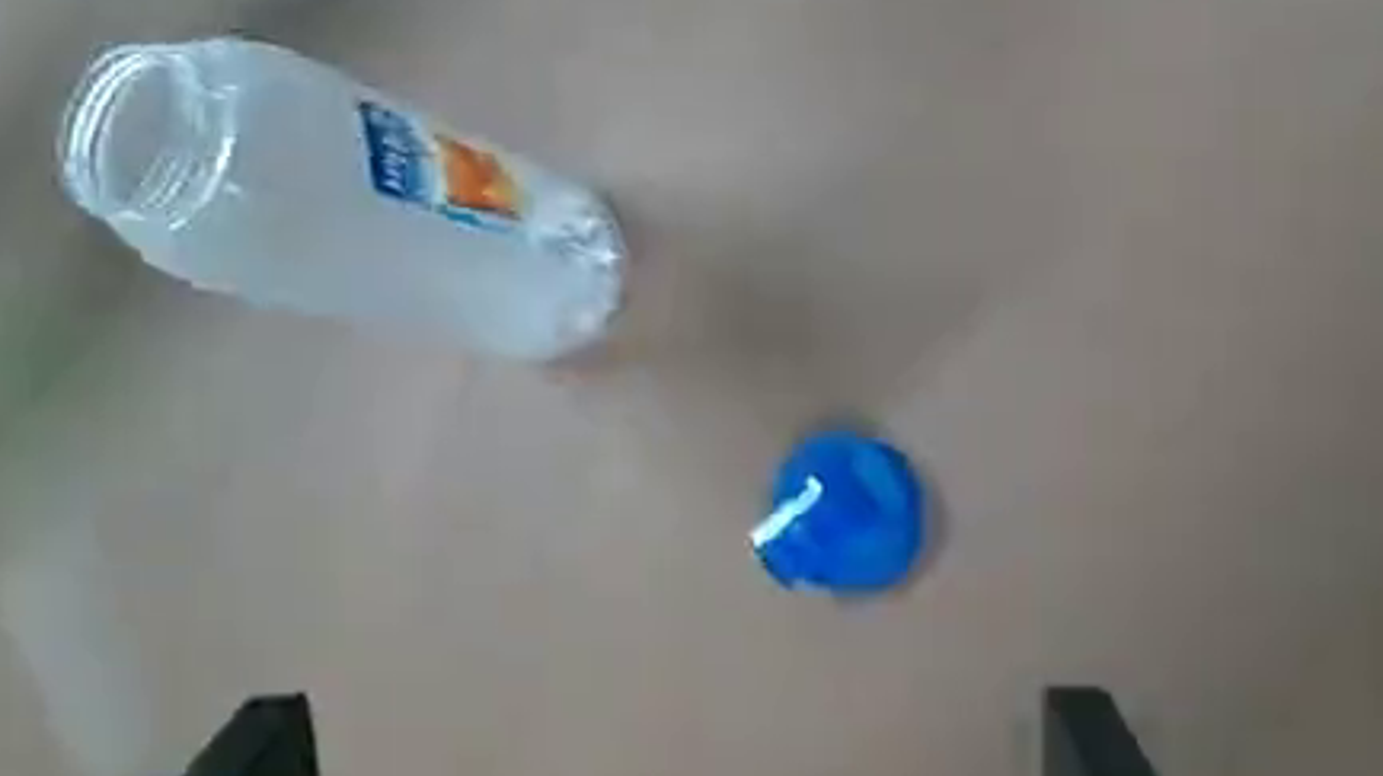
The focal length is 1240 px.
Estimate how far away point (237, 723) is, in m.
0.131
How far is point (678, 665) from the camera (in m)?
0.527
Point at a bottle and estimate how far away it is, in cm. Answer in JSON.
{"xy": [260, 177], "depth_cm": 39.9}
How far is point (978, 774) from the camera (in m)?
0.463
